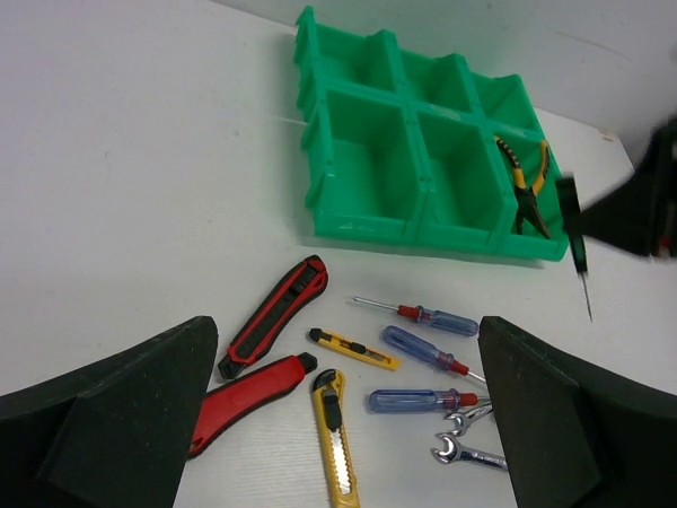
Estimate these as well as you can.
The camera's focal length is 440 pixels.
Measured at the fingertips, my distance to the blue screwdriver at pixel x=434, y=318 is 0.358 m.
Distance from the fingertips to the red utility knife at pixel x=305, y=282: 0.301 m.
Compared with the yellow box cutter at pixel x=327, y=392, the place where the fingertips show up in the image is higher.
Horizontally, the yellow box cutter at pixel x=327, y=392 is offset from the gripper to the left.
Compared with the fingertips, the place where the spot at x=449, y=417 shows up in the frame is lower.
